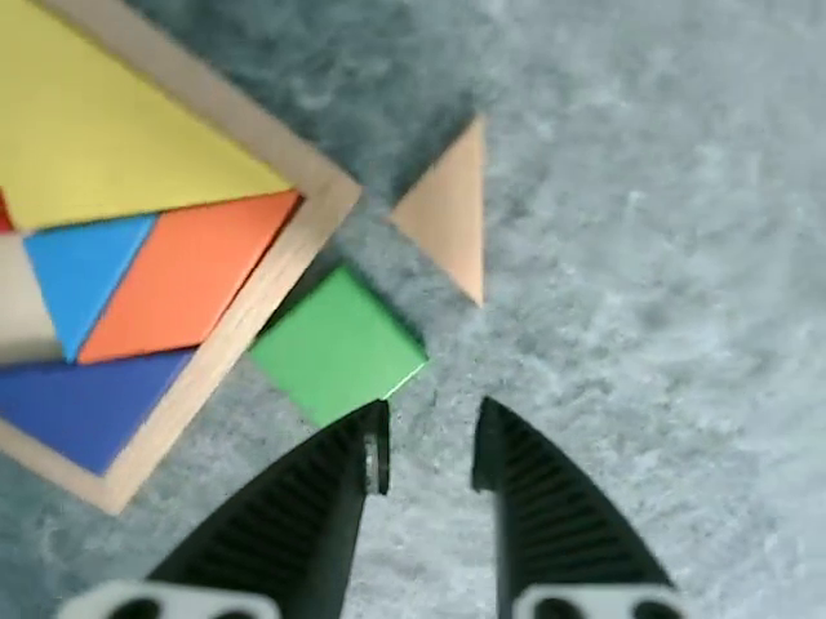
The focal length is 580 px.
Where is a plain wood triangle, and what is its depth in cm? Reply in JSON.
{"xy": [451, 208], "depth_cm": 14.7}
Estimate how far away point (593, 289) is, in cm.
16.3
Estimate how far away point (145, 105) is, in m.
0.137
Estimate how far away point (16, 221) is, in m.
0.143
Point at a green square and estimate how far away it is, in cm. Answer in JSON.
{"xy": [337, 346], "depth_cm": 15.6}
